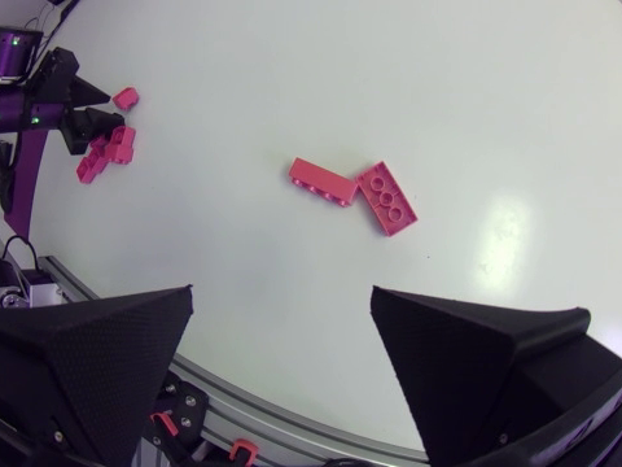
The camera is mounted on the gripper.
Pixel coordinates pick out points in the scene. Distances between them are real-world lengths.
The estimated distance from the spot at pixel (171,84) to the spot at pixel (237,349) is 36 cm.
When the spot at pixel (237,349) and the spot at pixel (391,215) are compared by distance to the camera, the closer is the spot at pixel (391,215).
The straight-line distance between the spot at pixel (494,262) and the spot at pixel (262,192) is 25 cm.
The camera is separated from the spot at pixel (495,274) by 25 cm.
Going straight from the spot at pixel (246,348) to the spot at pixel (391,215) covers 21 cm.
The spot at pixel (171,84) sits 34 cm from the camera.
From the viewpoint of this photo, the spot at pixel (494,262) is 25 cm away.
